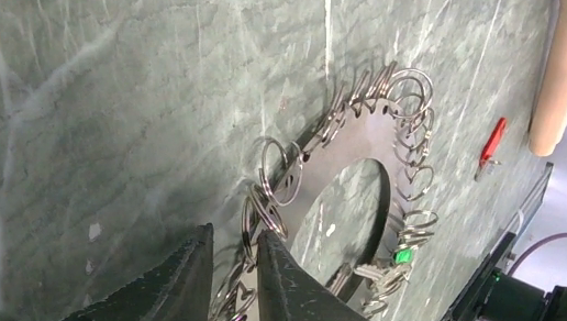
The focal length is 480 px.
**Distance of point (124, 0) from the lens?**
Approx. 104 mm

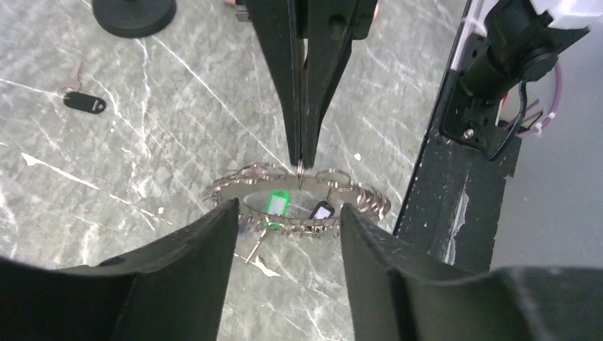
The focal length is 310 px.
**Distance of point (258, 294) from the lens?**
Approx. 327 mm

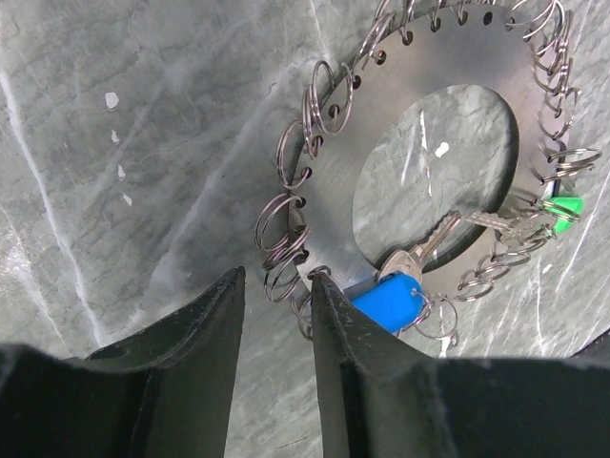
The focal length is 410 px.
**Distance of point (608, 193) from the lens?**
Approx. 257 mm

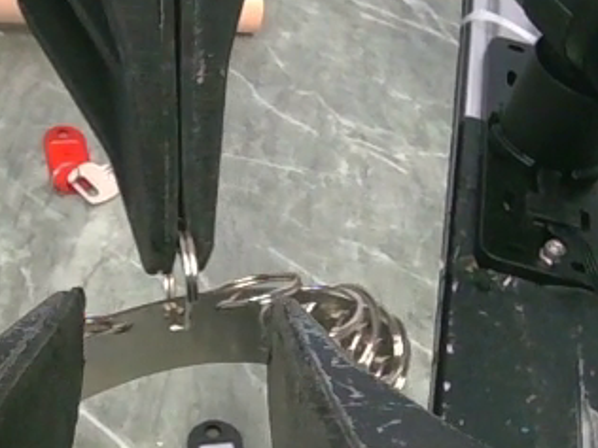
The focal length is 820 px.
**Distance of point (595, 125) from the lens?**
Approx. 440 mm

